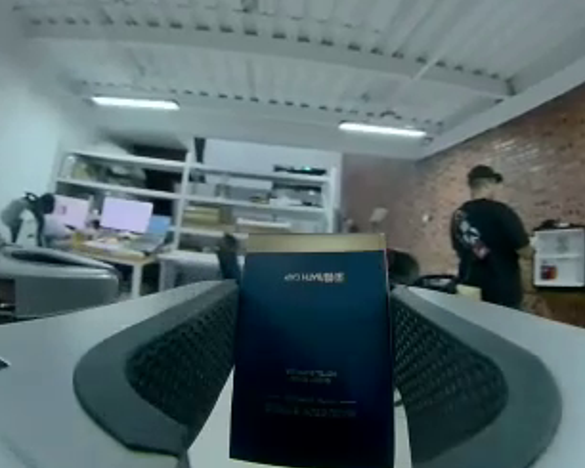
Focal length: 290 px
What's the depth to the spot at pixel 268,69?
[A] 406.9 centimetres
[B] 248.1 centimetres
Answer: [A] 406.9 centimetres
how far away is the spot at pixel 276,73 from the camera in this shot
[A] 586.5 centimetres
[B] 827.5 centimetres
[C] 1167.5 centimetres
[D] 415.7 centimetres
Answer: [D] 415.7 centimetres
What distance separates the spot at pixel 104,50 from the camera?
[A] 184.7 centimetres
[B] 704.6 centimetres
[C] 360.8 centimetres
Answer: [C] 360.8 centimetres
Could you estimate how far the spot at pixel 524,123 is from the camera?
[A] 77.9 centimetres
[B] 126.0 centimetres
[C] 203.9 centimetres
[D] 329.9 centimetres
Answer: [D] 329.9 centimetres
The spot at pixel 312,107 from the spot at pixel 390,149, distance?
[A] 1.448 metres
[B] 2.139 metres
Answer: [B] 2.139 metres
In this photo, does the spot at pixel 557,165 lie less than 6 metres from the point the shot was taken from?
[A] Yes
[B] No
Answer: [A] Yes
